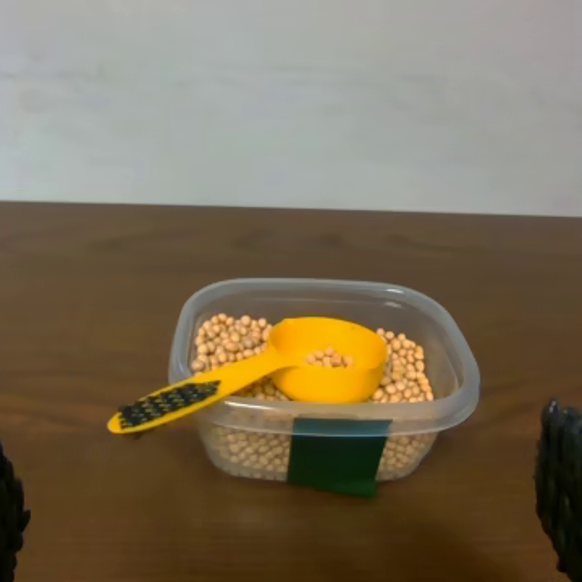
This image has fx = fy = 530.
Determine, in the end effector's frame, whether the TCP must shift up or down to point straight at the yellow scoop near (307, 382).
The gripper should go down.

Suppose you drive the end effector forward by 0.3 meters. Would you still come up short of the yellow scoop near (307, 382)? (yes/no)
No.

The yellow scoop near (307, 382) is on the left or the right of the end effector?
Easy: right.

